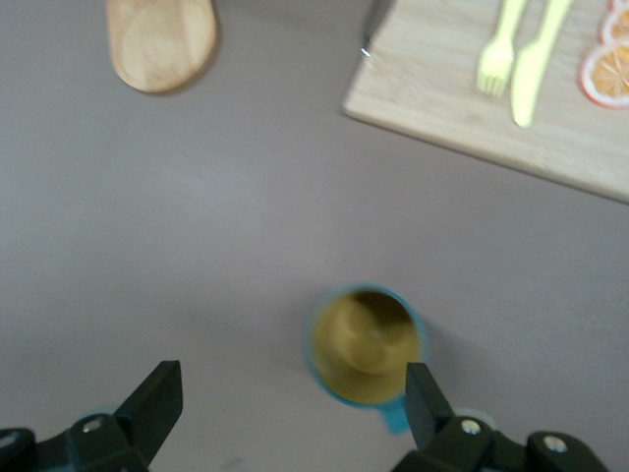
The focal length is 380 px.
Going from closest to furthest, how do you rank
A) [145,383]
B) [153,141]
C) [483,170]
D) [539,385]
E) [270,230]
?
[145,383] → [539,385] → [483,170] → [270,230] → [153,141]

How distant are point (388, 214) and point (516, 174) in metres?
0.122

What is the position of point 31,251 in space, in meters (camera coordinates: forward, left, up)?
(0.455, 0.344, -0.013)

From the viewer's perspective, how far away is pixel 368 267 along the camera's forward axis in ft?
1.195

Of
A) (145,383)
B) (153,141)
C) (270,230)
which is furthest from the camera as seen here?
(153,141)

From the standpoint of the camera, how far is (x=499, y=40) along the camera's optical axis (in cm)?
34.9

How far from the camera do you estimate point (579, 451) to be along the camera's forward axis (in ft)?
0.304

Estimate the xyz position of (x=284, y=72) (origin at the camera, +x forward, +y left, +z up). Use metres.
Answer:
(0.421, 0.037, 0.186)

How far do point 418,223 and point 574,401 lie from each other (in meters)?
0.194

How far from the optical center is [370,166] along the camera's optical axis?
0.381 meters

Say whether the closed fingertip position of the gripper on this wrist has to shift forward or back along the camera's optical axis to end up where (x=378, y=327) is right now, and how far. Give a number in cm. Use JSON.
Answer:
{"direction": "forward", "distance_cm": 18.4}

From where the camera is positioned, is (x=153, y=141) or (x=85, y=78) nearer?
(x=153, y=141)

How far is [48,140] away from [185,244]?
0.809 feet

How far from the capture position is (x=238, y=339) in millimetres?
380

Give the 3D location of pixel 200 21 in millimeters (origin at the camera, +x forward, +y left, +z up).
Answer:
(444, 138, 258)

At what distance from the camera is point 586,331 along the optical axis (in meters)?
0.316

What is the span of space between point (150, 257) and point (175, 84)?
201mm

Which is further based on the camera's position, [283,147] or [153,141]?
[153,141]

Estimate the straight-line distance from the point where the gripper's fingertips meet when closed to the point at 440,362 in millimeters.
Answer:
214

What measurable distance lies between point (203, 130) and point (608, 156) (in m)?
0.395

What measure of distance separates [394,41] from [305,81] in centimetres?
10.0

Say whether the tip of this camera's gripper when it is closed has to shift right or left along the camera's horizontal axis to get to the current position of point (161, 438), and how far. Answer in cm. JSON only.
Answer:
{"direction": "left", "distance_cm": 4.5}

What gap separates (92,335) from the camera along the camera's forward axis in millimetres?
417

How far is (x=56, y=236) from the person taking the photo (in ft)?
1.477

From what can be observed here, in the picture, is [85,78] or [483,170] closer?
[483,170]

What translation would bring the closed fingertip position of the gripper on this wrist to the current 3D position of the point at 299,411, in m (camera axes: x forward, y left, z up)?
(0.191, 0.007, -0.098)

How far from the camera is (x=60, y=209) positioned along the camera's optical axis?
1.495ft
